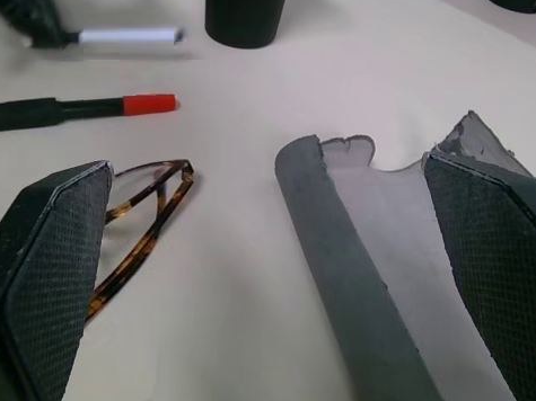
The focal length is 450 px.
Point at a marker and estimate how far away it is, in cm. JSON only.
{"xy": [33, 113], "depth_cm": 25.1}
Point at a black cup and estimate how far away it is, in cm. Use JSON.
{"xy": [239, 9], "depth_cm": 33.3}
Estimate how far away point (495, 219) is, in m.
0.074
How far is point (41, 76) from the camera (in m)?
0.298
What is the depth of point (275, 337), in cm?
17.5
